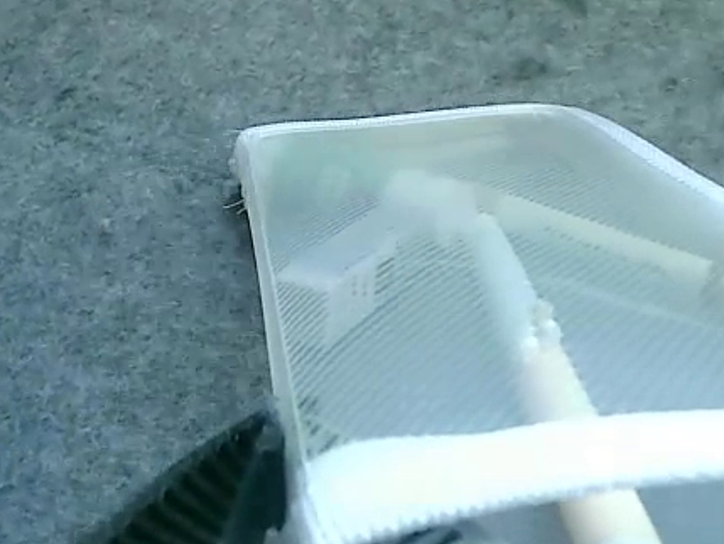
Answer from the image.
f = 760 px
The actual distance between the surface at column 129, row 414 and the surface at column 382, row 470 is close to 0.174 metres.
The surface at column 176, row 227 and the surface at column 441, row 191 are 0.095 metres apart.
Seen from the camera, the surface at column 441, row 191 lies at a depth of 0.258 metres.
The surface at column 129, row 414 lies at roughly 0.256 metres from the camera.
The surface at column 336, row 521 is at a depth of 0.096 metres.
